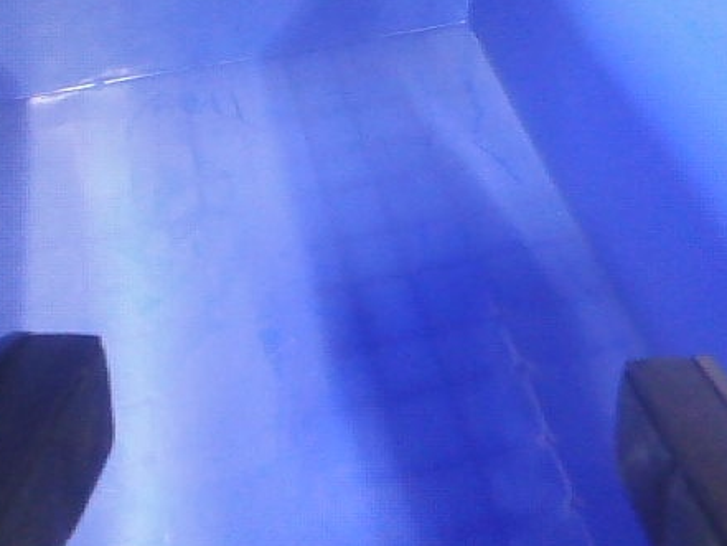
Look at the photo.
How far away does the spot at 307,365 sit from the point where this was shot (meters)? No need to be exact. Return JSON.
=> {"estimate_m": 0.37}
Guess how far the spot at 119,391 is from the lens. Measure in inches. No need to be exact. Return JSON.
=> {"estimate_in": 14}
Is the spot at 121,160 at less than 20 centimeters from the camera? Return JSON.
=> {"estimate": false}
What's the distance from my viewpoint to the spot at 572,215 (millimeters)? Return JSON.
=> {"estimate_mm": 407}
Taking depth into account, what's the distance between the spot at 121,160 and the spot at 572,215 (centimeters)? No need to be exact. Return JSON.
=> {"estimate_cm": 24}
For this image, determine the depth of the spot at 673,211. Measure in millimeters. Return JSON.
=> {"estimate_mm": 316}
